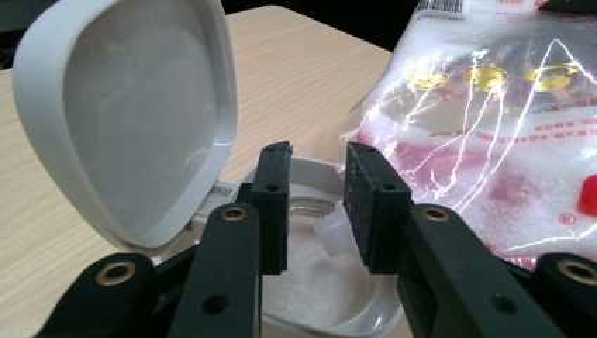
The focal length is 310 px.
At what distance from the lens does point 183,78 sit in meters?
0.10

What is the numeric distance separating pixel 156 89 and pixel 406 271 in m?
0.08

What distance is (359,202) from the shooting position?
0.297ft

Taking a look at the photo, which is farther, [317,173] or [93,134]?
[317,173]

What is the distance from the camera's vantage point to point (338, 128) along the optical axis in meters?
0.33

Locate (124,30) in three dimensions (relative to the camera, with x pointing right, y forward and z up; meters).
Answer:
(-0.039, 0.069, 0.031)

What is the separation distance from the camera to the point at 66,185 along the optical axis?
6.0cm

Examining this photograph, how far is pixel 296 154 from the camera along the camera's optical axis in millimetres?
300

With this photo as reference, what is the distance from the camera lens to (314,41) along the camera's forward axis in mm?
491

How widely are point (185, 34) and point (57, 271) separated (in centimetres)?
19.8

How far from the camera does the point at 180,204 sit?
3.98 inches

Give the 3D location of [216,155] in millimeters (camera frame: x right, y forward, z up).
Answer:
(-33, 124, 6)

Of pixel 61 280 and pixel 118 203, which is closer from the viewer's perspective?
pixel 118 203

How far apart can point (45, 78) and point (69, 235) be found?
0.697 feet

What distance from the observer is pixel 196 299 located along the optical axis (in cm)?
5.1

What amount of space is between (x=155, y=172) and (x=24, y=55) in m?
0.04

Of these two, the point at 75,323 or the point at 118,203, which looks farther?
the point at 118,203
